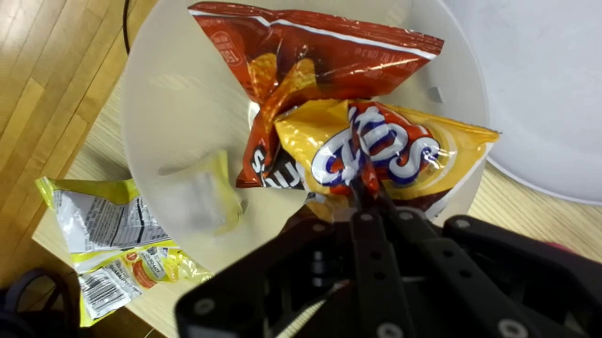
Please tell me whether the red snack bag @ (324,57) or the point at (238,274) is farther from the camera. the red snack bag @ (324,57)
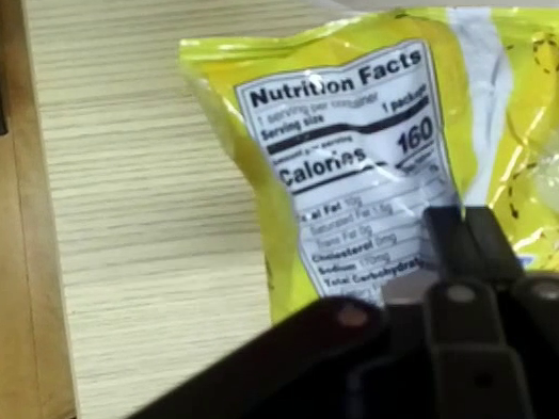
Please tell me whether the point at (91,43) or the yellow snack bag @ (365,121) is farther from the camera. the point at (91,43)
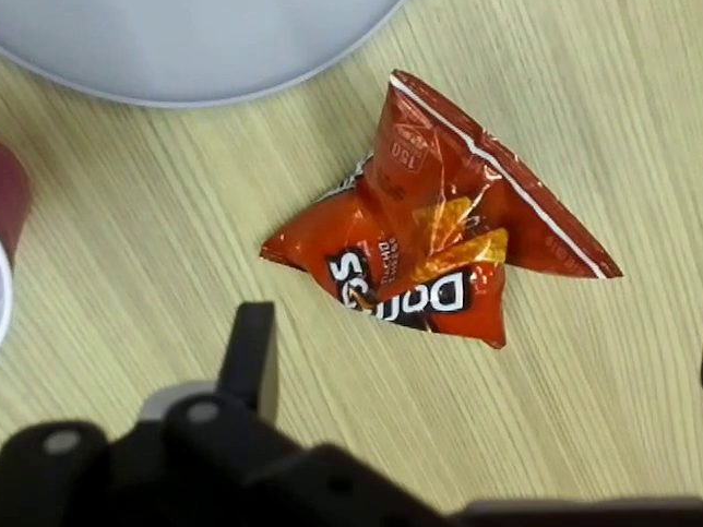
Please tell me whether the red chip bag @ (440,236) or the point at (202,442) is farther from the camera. the red chip bag @ (440,236)
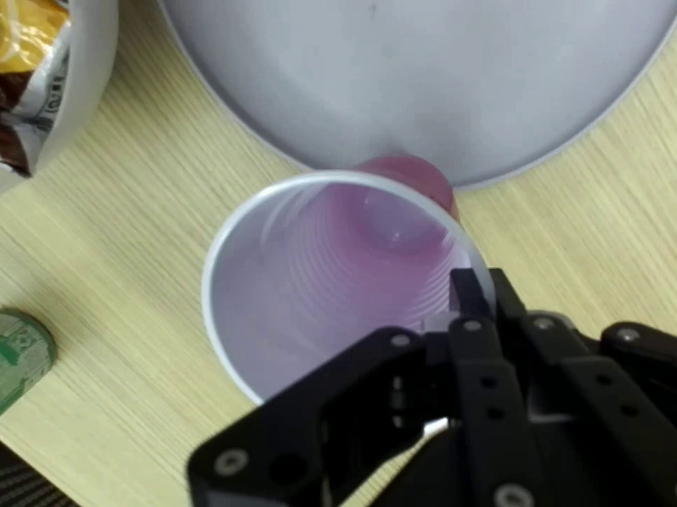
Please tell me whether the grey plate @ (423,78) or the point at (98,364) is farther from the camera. the point at (98,364)
